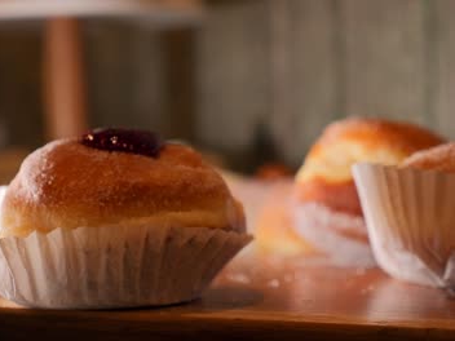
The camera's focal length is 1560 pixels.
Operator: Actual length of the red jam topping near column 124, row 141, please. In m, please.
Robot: Approx. 0.03 meters
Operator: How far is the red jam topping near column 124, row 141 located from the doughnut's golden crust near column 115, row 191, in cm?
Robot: Approx. 3 centimeters
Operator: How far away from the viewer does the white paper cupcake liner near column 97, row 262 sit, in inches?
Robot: Approx. 19 inches
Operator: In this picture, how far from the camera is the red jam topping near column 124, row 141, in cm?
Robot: Approx. 52 centimeters
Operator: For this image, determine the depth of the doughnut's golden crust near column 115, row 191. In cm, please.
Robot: Approx. 50 centimeters
